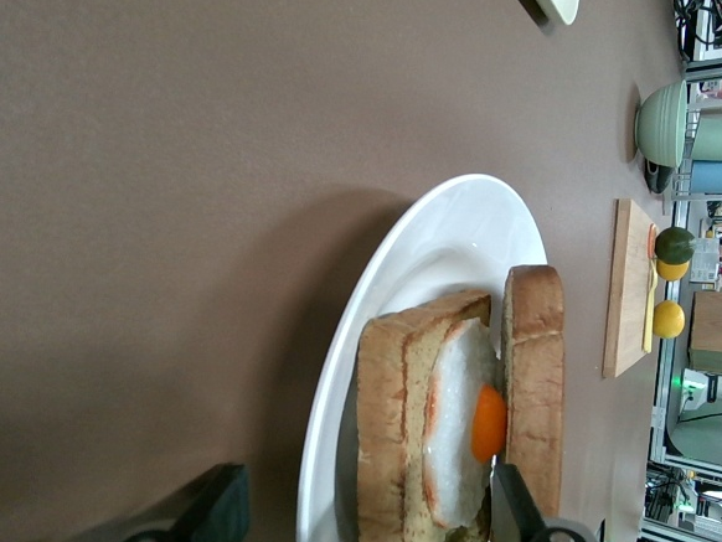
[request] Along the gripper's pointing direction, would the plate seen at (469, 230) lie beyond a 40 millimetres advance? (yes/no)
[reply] yes
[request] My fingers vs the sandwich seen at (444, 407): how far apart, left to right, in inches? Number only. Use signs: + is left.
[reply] -1
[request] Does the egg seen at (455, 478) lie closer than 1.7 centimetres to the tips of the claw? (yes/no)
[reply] no
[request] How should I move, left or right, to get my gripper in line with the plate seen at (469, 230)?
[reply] right
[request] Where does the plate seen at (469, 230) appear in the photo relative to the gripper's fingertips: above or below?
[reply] above
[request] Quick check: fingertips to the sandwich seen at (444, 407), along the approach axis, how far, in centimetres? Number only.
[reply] 2
